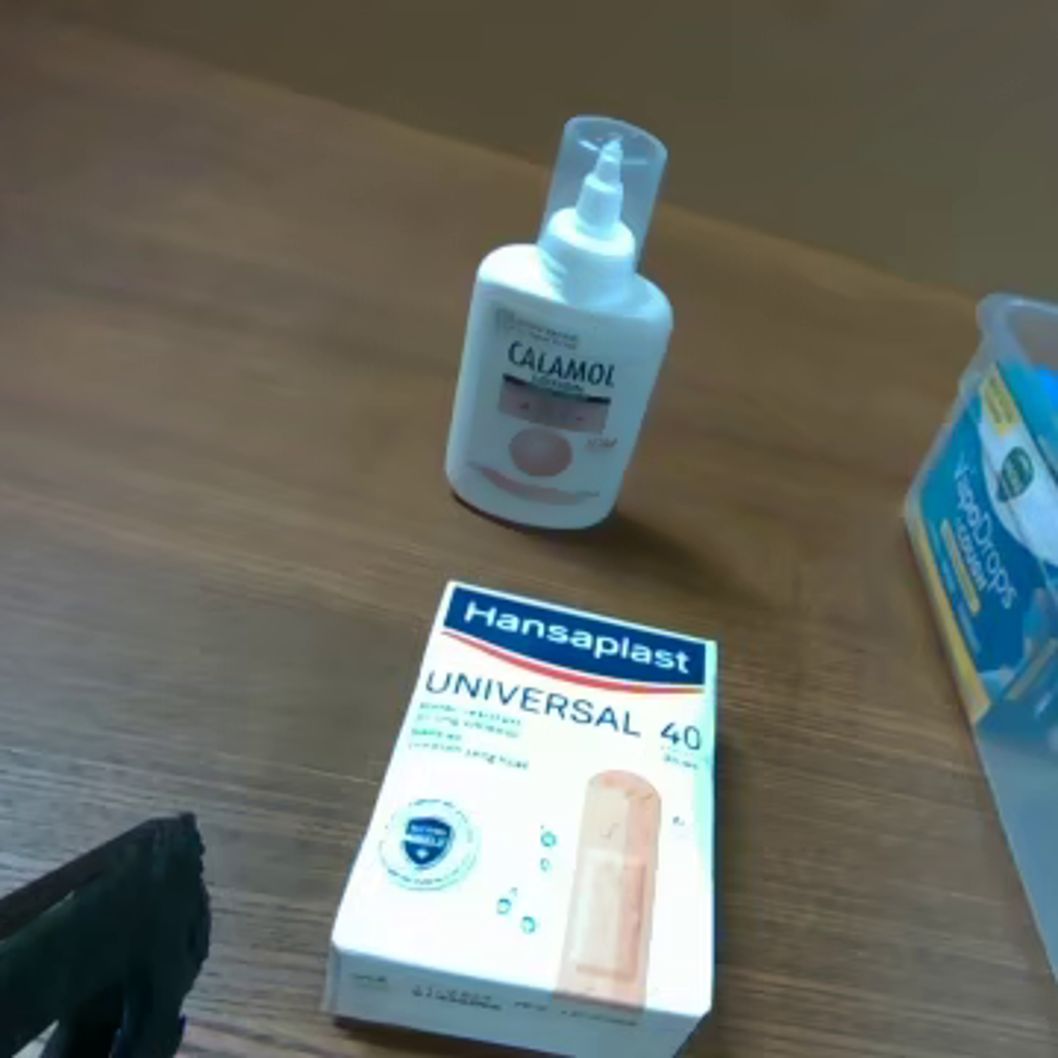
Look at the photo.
Query: Let's figure out how wide the Calamol bottle is.
(A) 3.9 cm
(B) 2.5 cm
(C) 6.2 cm
Result: C
Query: What's the overall length of the Calamol bottle?
(A) 21.1 cm
(B) 32.1 cm
(C) 9.2 cm
(D) 13.9 cm
Result: D
Query: how far between the Calamol bottle at pixel (548, 354) and the blue box at pixel (1030, 574)
(A) 17.4 cm
(B) 27.5 cm
Result: A
